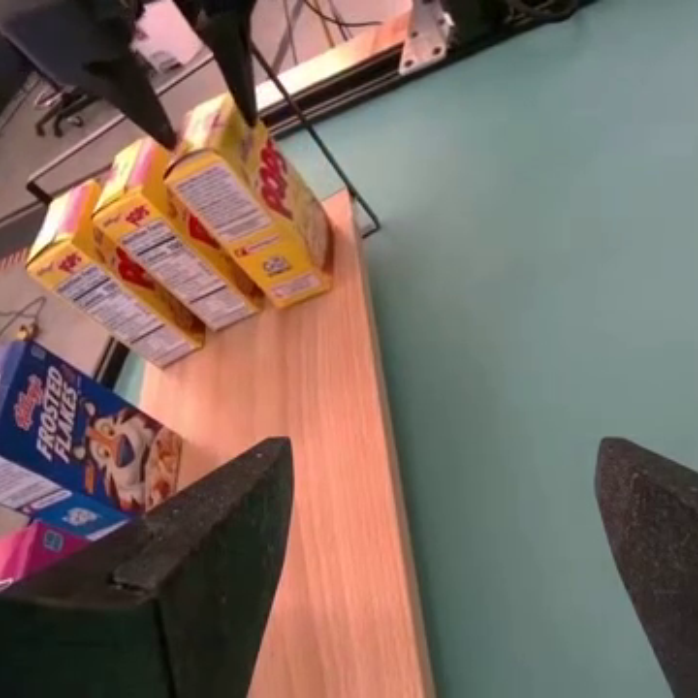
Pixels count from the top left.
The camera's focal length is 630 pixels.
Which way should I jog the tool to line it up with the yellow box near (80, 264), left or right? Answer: Left, no doubt.
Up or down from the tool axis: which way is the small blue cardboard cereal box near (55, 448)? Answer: You'd move down.
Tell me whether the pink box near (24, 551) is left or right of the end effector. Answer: Left, as far as I can tell.
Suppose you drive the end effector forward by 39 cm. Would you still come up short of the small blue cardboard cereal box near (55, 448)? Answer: No.
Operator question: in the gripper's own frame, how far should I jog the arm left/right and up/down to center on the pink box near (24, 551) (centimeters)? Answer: You'd move 14.5 cm to the left and 9.1 cm down.
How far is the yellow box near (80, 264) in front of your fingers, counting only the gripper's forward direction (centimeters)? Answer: Something like 29.4 cm.
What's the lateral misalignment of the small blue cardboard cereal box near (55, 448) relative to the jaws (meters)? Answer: Estimate: 0.183 m to the left.
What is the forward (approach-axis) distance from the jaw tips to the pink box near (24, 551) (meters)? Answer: 0.094 m in the pointing direction.
